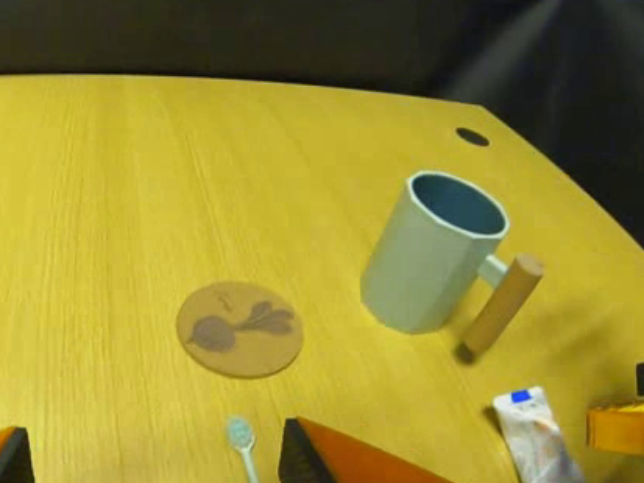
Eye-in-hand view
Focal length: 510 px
How far away from the viewer does point (404,59) sit? approximately 76.9cm
Would you say point (476,349) or point (58,313) is farther from the camera? point (476,349)
Work out how far point (55,254) is from the camera's viewpoint. approximately 30.2cm
